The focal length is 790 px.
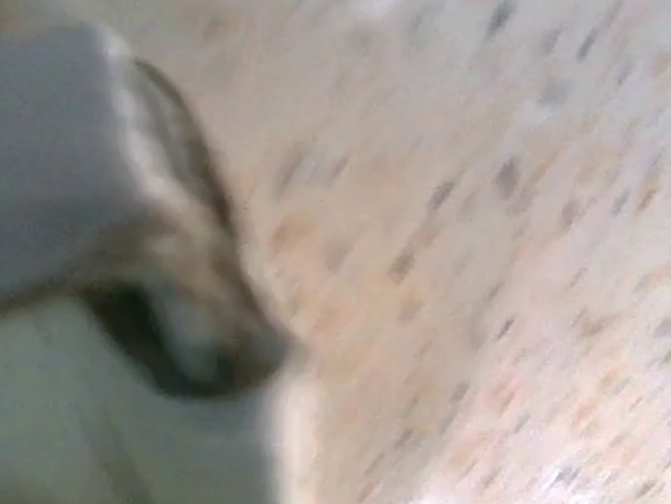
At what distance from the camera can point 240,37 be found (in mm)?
56

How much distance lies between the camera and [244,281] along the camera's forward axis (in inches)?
2.67

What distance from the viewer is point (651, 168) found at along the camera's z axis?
80 millimetres

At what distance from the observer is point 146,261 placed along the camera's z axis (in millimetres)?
58

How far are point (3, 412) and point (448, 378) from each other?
46 mm

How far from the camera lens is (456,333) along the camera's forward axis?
0.274 ft

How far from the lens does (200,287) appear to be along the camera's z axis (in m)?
0.06

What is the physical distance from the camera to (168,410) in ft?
0.23

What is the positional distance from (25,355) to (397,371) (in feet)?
0.12

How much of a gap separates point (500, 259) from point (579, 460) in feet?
0.15

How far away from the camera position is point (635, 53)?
0.230ft

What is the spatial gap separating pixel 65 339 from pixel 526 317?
1.90 inches

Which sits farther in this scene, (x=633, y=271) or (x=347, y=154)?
(x=633, y=271)

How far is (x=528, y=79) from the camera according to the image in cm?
6.8

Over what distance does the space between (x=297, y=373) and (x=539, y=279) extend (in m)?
0.03

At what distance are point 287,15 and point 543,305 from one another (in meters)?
0.04

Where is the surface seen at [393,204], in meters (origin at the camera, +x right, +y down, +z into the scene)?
(0.005, -0.004, 0.070)

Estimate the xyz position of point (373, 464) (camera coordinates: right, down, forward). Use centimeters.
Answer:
(0.5, 2.5, 9.2)

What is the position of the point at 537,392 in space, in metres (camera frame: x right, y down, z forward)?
(0.025, 0.017, 0.096)

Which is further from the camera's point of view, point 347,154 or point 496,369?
point 496,369
